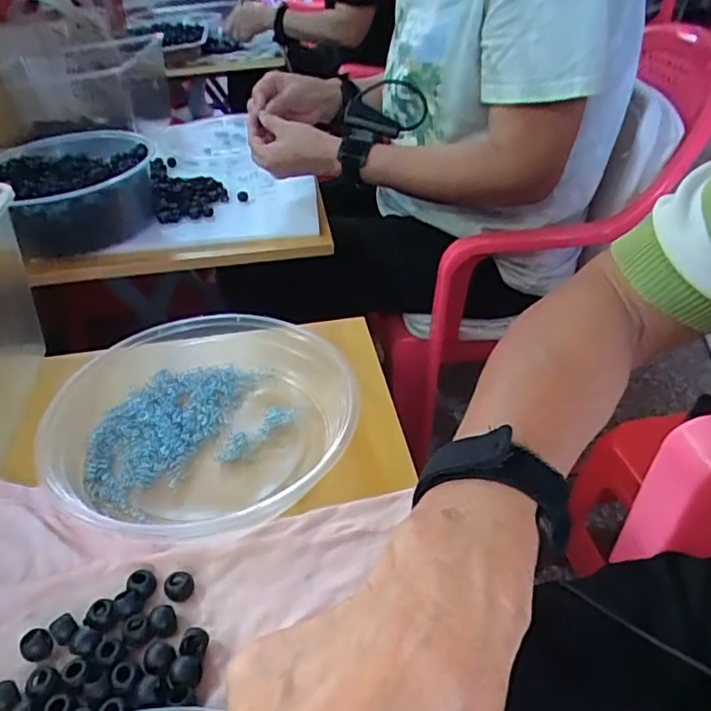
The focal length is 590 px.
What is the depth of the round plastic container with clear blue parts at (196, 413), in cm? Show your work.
Edge pixels: (37, 429), (355, 429)
Actual span ≈ 22.4 cm
Span in the image = 355 − 37 = 318 px
Depth = focal length × actual span / span in the image = 590 × 22.4 / 318 = 41.6 cm
